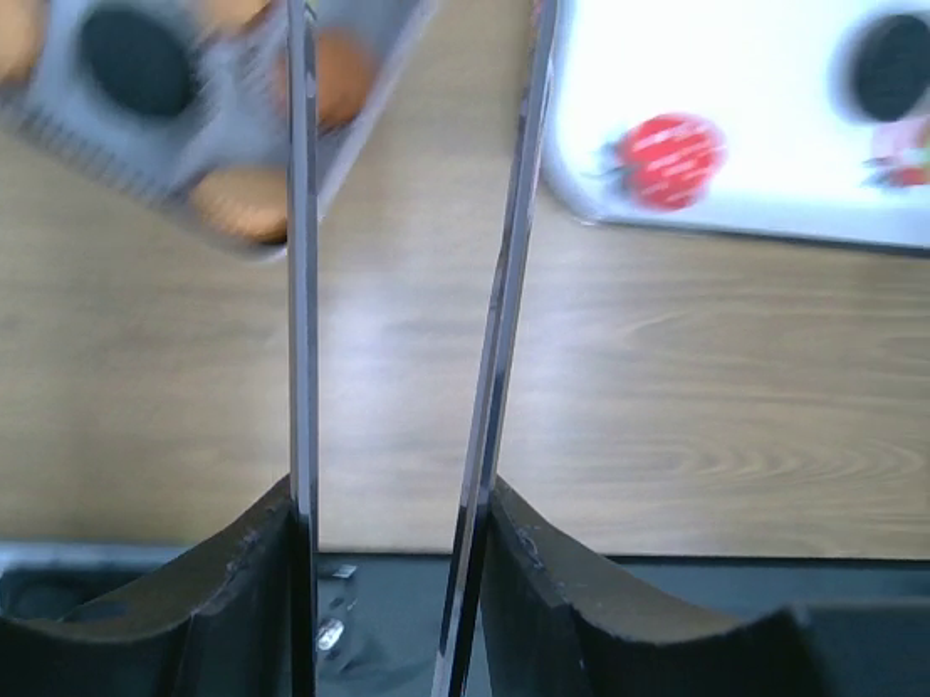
**How far left or right should I steer the arm to line up with the container seen at (42, 141)?
A) 0.155 metres to the left
B) 0.155 metres to the right**
A)

**How far left or right should I steer the arm to line up with the tray seen at (762, 202)?
A) 0.186 metres to the left
B) 0.186 metres to the right**
B)

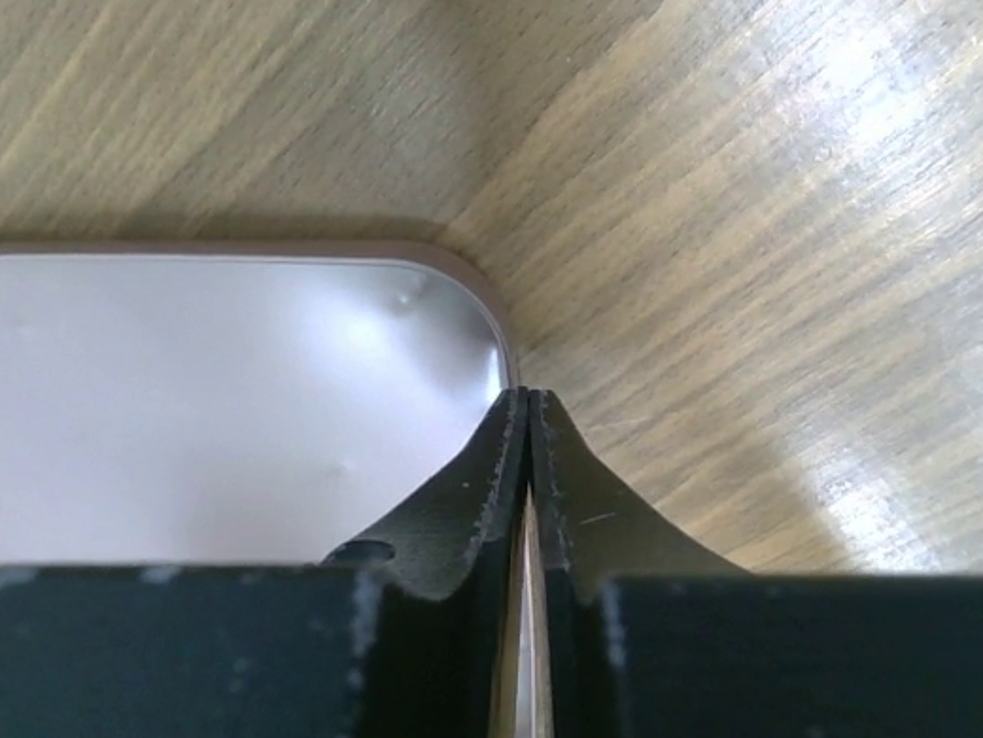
**How far left or right should I steer the arm to line up with the rose-coloured metal lid seen at (193, 385)?
A) 0.076 metres to the right
B) 0.076 metres to the left**
B)

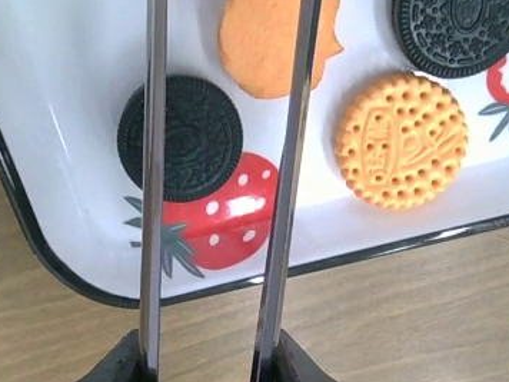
**How far left or right should I steer the arm to line up with the black cookie seen at (195, 139)? [metres]**
0.004 metres to the left.

